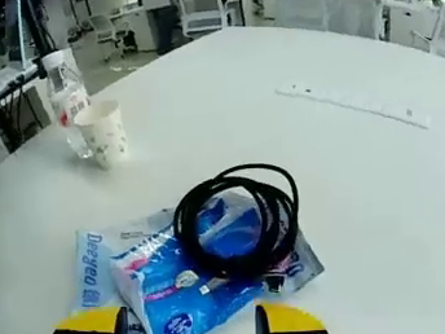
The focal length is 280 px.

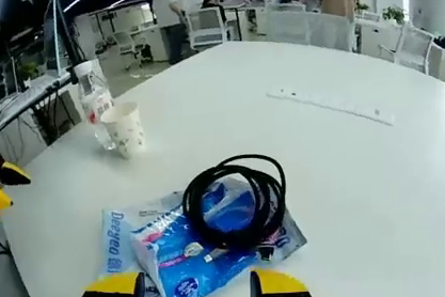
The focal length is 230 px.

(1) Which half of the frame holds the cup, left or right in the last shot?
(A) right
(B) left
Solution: (B)
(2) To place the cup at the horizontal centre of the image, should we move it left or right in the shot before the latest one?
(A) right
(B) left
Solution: (A)
